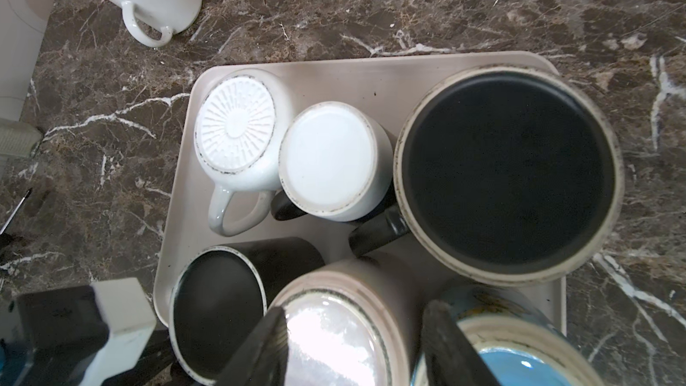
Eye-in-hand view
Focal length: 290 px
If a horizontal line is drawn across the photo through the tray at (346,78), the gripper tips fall below it.
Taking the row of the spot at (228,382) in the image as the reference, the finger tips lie above it.
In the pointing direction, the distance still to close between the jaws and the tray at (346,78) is 9 in.
